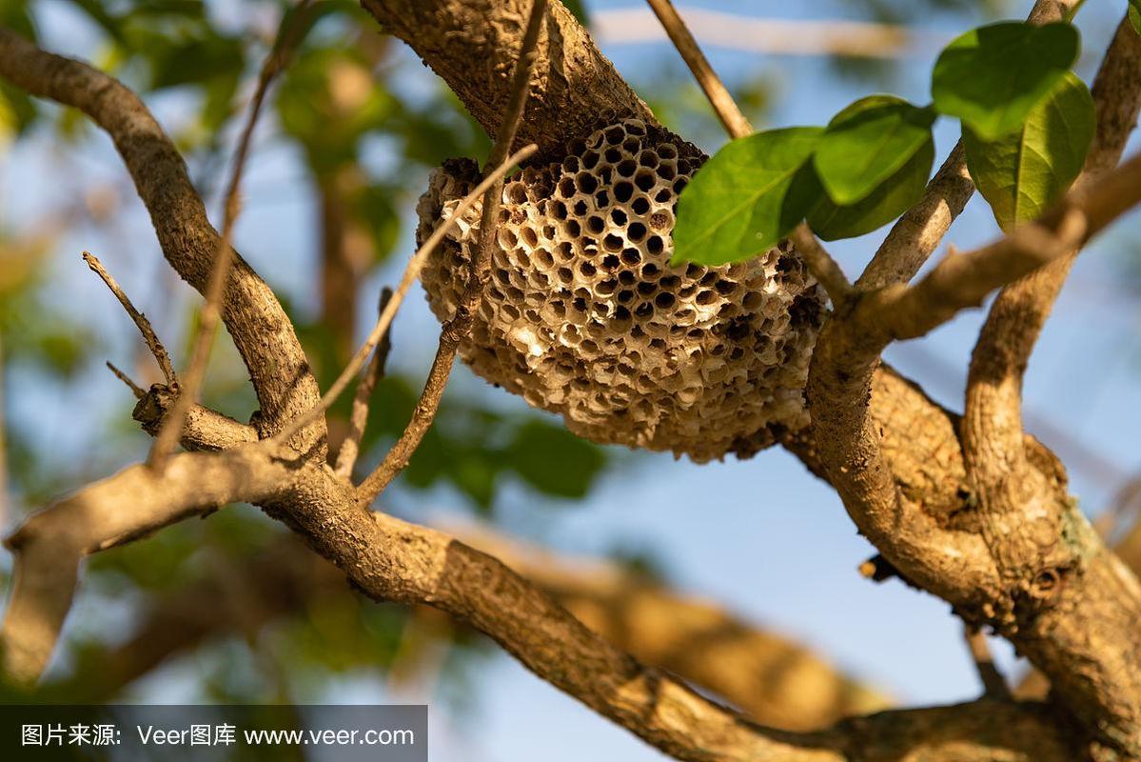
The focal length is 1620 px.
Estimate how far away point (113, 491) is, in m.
0.33
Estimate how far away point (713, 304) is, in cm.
42.4
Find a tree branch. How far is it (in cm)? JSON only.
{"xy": [397, 298], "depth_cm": 37.9}
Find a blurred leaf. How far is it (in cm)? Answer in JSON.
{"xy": [1033, 154], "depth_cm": 38.4}
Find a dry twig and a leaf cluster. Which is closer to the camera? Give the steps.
Dry twig: at (363, 397), depth ≈ 47.5 cm
Leaf cluster: at (899, 150), depth ≈ 34.2 cm
Depths: 34.2 < 47.5
Closer: leaf cluster
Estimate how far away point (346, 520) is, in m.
0.41
